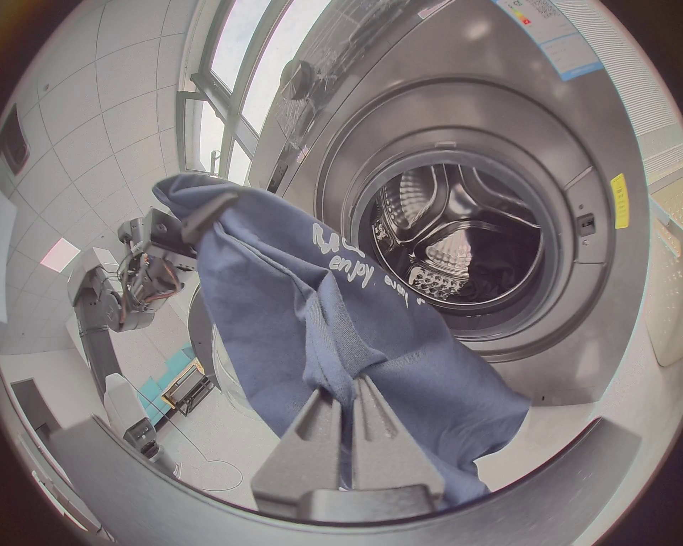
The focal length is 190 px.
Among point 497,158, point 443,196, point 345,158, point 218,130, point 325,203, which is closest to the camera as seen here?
point 497,158

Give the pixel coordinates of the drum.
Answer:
[462, 246]

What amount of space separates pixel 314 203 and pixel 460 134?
0.248 m

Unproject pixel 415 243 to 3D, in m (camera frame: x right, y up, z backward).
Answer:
(0.239, 0.097, -0.582)

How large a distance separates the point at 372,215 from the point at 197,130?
8.732 feet

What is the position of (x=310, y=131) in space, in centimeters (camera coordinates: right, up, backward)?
(-4.5, 19.9, -22.1)

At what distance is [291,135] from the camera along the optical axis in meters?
0.239

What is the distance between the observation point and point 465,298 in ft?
1.173

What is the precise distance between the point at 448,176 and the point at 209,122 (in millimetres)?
2351

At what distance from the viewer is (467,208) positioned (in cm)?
40.8

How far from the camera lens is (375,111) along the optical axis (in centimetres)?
16.7

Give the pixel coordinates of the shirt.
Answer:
(342, 313)

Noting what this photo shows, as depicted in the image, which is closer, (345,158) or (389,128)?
(389,128)

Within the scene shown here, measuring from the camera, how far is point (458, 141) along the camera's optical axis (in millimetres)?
140

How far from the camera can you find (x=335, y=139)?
217 mm

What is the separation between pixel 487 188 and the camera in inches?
13.63

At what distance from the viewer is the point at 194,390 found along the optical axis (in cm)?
152.3

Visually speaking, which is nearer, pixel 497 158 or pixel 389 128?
pixel 497 158

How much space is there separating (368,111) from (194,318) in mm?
500
